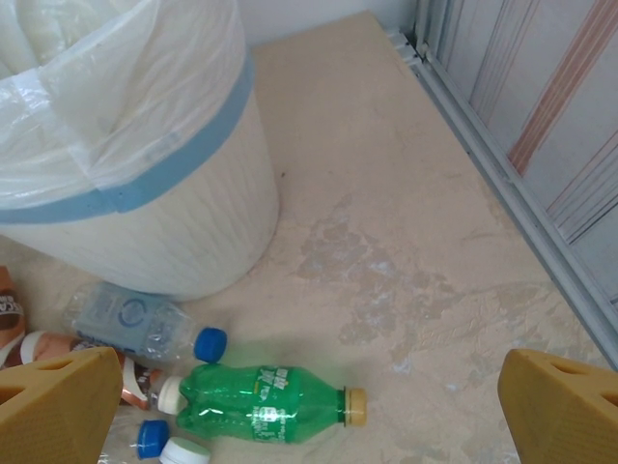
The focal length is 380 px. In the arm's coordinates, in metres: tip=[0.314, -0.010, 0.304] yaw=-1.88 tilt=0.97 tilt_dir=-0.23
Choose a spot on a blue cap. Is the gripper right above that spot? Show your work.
Blue cap: pixel (210, 342)
Spot straight below the gripper: (348, 414)
Error right in the picture ≈ -0.124 m
Error up in the picture ≈ 0.061 m
Picture right, in the arm's axes = (cos(yaw), sin(yaw)) = (cos(-1.88), sin(-1.88)) = (-0.304, -0.953)
Picture up, in the arm's axes = (-sin(yaw), cos(yaw)) = (0.953, -0.304)
Move = error right × picture right + error up × picture up = -0.124 × (-0.304, -0.953) + 0.061 × (0.953, -0.304) = (0.096, 0.100) m
New position = tip + move = (0.314, -0.010) + (0.096, 0.100) = (0.410, 0.090) m
Length of the move = √(0.096² + 0.100²) = 0.139 m
Lined up (within 0.02 m)? 0.139 ≥ 0.02, so no
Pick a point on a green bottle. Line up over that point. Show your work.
Green bottle: pixel (265, 403)
Spot straight below the gripper: (348, 414)
Error right in the picture ≈ -0.066 m
Error up in the picture ≈ 0.007 m
Picture right, in the arm's axes = (cos(yaw), sin(yaw)) = (cos(-1.88), sin(-1.88)) = (-0.304, -0.953)
Picture up, in the arm's axes = (-sin(yaw), cos(yaw)) = (0.953, -0.304)
Move = error right × picture right + error up × picture up = -0.066 × (-0.304, -0.953) + 0.007 × (0.953, -0.304) = (0.027, 0.061) m
New position = tip + move = (0.314, -0.010) + (0.027, 0.061) = (0.341, 0.051) m
Length of the move = √(0.027² + 0.061²) = 0.067 m
Lined up already (within 0.02 m)? 0.067 ≥ 0.02, so no
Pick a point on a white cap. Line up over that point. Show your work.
White cap: pixel (170, 403)
Spot straight below the gripper: (348, 414)
Error right in the picture ≈ -0.161 m
Error up in the picture ≈ 0.009 m
Picture right, in the arm's axes = (cos(yaw), sin(yaw)) = (cos(-1.88), sin(-1.88)) = (-0.304, -0.953)
Picture up, in the arm's axes = (-sin(yaw), cos(yaw)) = (0.953, -0.304)
Move = error right × picture right + error up × picture up = -0.161 × (-0.304, -0.953) + 0.009 × (0.953, -0.304) = (0.058, 0.151) m
New position = tip + move = (0.314, -0.010) + (0.058, 0.151) = (0.372, 0.141) m
Length of the move = √(0.058² + 0.151²) = 0.162 m
Lined up already (within 0.02 m)? 0.162 ≥ 0.02, so no
